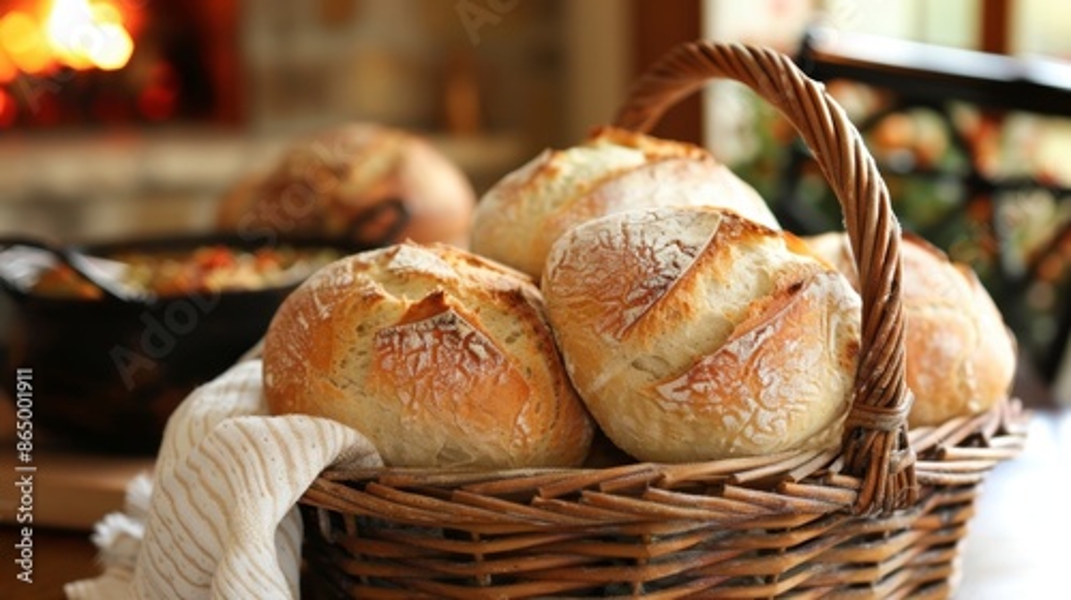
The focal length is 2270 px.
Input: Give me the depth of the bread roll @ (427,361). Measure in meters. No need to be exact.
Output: 0.88
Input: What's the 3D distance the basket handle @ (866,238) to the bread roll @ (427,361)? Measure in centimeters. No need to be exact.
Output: 17
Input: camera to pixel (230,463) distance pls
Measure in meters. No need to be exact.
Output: 0.88
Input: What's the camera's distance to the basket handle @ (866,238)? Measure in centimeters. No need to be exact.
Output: 87
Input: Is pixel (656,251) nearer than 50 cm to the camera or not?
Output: no
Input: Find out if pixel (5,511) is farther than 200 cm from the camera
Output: no
